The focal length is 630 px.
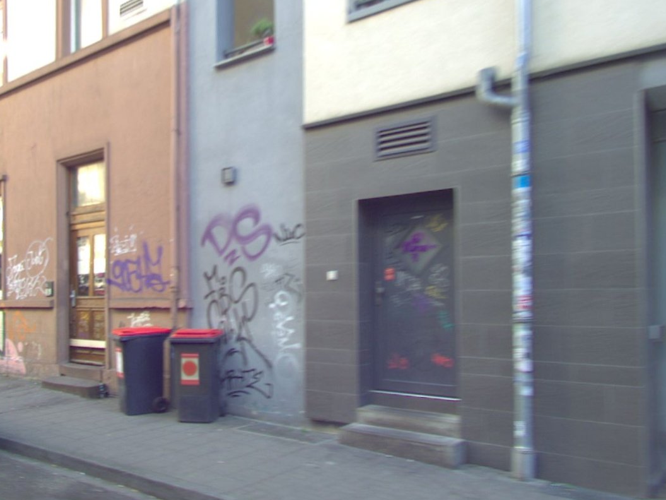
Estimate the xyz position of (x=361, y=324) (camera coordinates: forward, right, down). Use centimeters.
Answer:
(669, 28, 76)

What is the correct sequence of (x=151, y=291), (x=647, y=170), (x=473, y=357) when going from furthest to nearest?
(x=151, y=291)
(x=473, y=357)
(x=647, y=170)

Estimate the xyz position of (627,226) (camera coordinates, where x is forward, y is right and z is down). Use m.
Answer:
(5.38, 2.23, -0.16)

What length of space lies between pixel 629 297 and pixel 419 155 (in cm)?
214

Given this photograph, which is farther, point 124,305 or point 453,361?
point 124,305

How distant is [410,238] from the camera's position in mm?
6691

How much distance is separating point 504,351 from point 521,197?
1.30 meters

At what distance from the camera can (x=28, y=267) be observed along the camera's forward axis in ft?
32.8

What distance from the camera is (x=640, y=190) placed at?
212 inches

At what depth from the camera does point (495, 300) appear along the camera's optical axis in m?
5.88

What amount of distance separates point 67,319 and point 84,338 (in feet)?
1.59

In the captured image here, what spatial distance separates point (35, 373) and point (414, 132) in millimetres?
7232

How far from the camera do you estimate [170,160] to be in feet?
26.7

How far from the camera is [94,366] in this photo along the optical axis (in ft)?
30.3

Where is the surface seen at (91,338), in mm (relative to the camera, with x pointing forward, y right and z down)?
(9252, -3736, 1326)

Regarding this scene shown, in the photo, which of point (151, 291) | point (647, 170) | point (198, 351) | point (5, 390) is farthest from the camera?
point (5, 390)

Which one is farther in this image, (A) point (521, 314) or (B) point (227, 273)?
(B) point (227, 273)

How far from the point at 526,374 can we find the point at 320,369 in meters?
2.14

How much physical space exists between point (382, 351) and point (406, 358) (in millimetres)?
271

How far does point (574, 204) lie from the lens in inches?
221

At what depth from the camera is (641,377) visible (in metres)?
5.28

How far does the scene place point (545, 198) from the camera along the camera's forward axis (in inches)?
226

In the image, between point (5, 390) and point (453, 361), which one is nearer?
point (453, 361)
